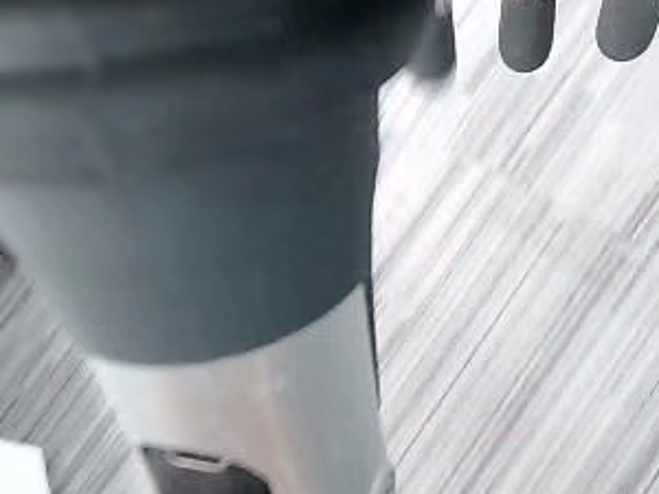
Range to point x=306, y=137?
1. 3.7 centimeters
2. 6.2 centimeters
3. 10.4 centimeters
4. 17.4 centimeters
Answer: 2. 6.2 centimeters
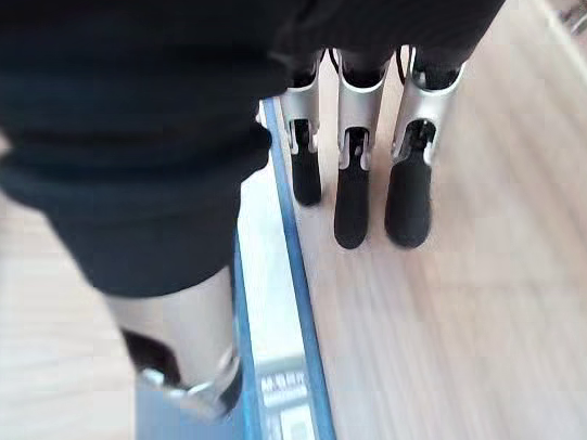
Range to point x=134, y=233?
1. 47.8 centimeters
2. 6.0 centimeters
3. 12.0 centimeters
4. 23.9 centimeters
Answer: 2. 6.0 centimeters
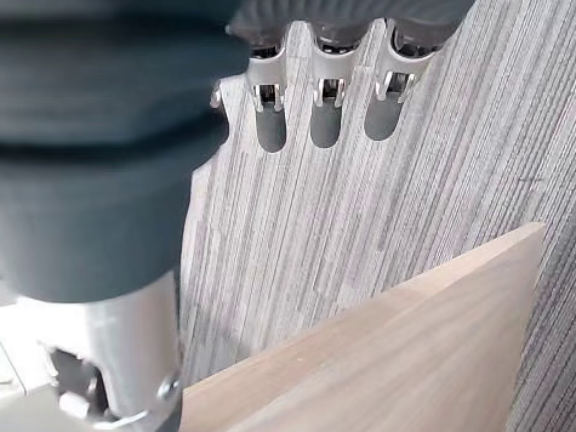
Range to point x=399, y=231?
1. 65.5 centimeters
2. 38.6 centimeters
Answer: 1. 65.5 centimeters
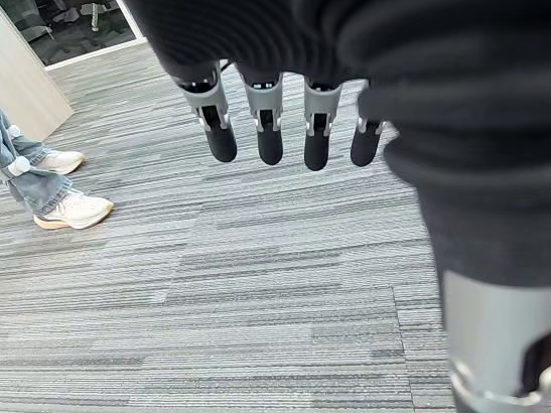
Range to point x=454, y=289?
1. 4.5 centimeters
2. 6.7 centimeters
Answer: 2. 6.7 centimeters
